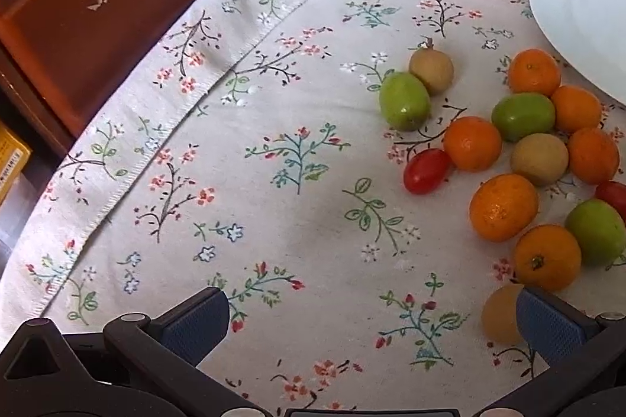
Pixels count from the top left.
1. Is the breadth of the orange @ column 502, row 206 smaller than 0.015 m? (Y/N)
N.
